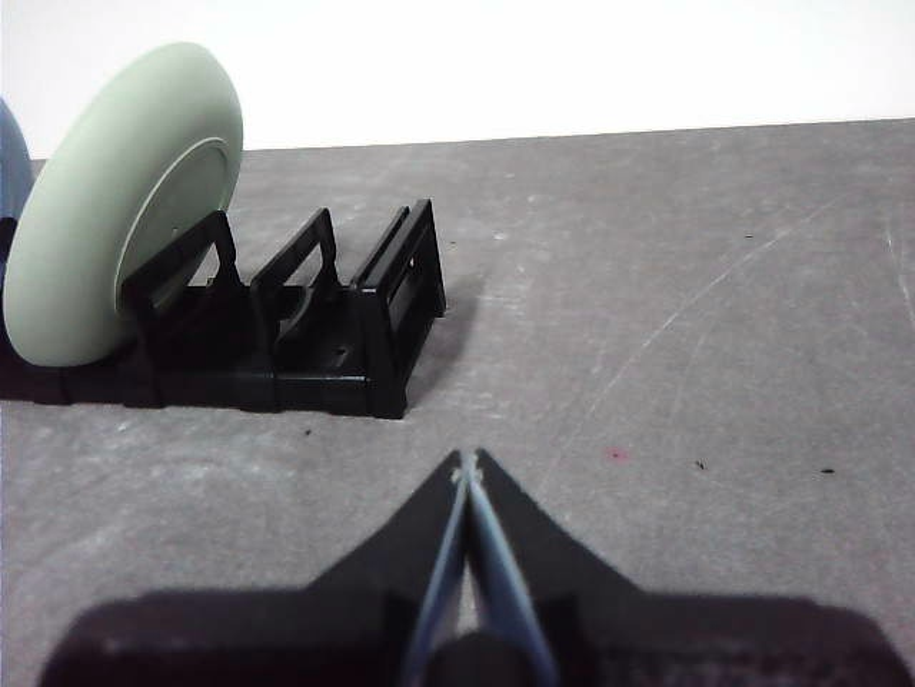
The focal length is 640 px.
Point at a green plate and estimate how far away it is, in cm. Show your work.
Pixel: (122, 201)
Endpoints: (13, 345), (223, 70)
Apparent span = √((223 − 13)² + (345 − 70)²) = 346 px
Real span ≈ 17.7 cm
Depth = focal length × real span ÷ apparent span = 640 × 17.7 ÷ 346 = 32.7 cm
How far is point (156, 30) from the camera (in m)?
0.778
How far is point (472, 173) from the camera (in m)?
0.664
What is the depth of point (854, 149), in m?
0.610
